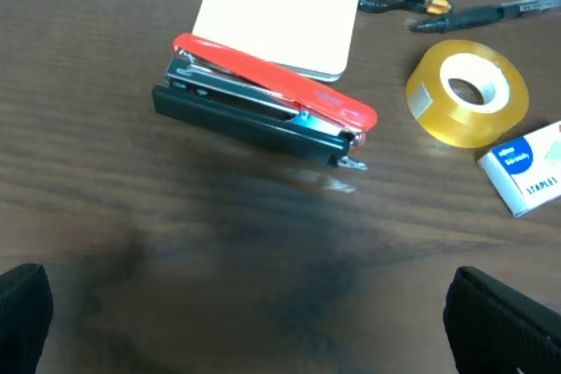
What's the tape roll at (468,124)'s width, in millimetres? 53 millimetres
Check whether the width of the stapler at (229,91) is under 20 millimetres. no
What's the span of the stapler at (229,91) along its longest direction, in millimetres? 96 millimetres
